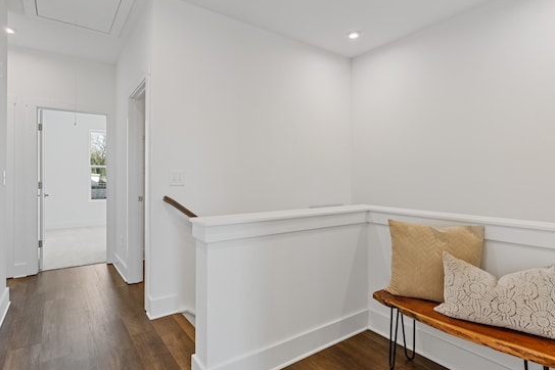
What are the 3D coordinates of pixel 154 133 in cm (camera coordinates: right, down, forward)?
(-102, -43, 258)

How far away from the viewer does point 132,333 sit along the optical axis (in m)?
2.40

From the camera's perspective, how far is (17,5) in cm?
282

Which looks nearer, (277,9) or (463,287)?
(463,287)

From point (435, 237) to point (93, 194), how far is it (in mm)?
7812

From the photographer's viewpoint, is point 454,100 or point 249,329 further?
point 454,100

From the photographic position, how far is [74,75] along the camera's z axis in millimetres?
4064

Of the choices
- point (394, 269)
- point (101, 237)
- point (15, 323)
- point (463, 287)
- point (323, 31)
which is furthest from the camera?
point (101, 237)

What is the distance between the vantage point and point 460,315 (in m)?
1.65

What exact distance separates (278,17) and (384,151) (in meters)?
1.80

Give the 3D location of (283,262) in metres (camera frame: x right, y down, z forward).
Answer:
(0.04, 0.50, 2.02)

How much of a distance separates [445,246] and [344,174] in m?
2.06

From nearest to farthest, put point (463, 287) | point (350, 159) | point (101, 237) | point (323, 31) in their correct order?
point (463, 287), point (323, 31), point (350, 159), point (101, 237)

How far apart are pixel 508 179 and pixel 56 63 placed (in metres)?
5.14

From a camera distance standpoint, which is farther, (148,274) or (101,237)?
(101,237)

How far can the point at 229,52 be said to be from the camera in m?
2.96

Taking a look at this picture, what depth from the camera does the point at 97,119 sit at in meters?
7.35

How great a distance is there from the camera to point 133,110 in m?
3.50

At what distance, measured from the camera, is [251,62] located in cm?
311

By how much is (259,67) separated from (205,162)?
1.14m

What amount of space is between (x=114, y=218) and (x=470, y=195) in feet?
14.0

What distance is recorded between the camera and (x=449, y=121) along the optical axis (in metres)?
2.91

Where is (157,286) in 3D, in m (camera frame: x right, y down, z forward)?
(-1.04, 0.88, 2.69)
